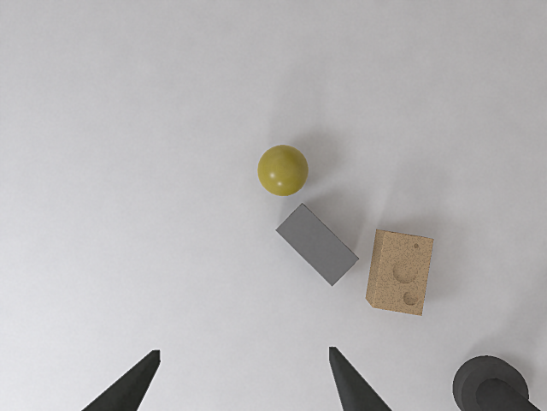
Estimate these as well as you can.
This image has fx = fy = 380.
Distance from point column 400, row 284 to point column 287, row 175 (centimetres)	19 centimeters
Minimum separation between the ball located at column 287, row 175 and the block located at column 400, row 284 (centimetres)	12 centimeters
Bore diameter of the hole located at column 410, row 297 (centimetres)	2 centimeters
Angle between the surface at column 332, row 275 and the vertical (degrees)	90°
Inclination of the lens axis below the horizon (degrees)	87°
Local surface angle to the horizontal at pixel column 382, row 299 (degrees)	0°
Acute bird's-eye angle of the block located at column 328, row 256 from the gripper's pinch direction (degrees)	45°
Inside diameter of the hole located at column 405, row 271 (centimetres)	3 centimeters
